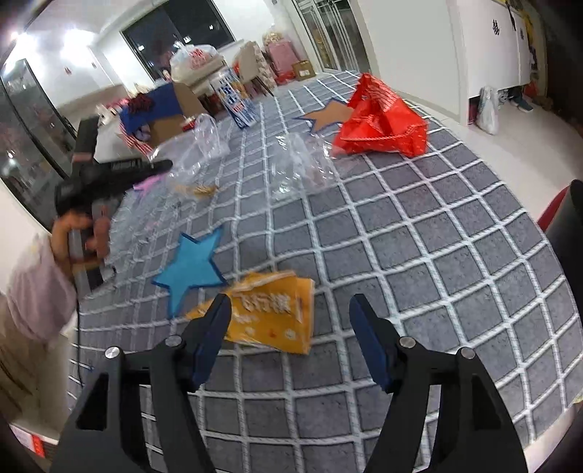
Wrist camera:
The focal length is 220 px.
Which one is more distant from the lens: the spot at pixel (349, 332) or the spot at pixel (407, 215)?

the spot at pixel (407, 215)

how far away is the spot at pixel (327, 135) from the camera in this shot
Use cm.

30.6 centimetres

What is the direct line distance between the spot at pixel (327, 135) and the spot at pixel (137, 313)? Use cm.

37.3 centimetres

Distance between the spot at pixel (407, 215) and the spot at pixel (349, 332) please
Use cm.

11.4 centimetres

